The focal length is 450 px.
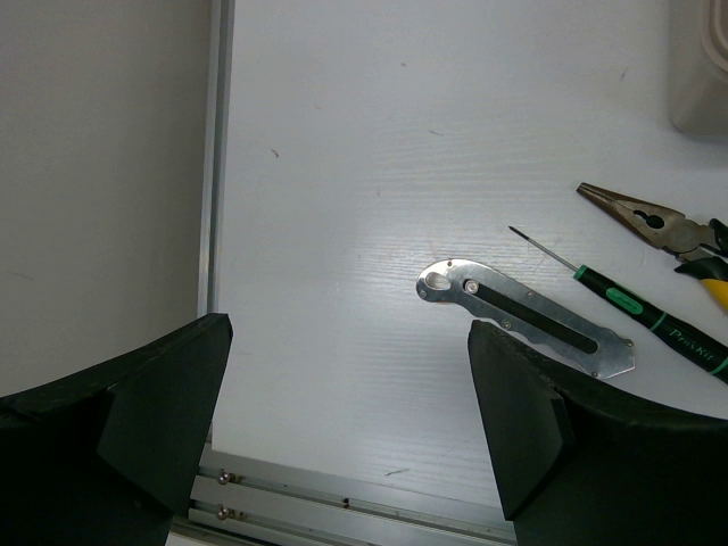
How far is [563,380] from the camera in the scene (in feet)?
0.297

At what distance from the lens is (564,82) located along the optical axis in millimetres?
276

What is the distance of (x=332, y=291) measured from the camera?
0.328 meters

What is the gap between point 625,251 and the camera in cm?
26.0

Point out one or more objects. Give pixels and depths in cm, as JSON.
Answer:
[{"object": "tabletop", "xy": [341, 171], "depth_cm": 33.0}, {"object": "screwdriver", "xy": [623, 303], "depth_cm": 24.9}]

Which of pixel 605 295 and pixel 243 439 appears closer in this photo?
pixel 605 295

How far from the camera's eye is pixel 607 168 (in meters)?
0.266

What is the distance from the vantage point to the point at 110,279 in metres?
0.375

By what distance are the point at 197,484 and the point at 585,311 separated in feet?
1.083

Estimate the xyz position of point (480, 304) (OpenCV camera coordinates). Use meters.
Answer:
(0.073, 0.017, 0.280)

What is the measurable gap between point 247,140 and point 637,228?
28.6cm

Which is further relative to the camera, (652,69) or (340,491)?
(340,491)

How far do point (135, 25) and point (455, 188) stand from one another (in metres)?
0.296

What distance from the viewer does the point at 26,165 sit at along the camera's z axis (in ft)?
1.114

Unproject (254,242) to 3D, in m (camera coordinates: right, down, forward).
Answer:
(-0.087, -0.027, 0.355)

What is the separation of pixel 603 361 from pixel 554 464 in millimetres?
207

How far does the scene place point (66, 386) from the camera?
86mm

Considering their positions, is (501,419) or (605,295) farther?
(605,295)
